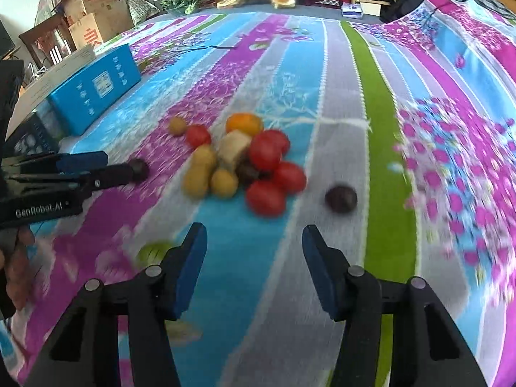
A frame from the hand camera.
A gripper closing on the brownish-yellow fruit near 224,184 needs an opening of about 0.9 inches.
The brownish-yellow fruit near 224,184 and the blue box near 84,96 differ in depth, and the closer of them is the brownish-yellow fruit.
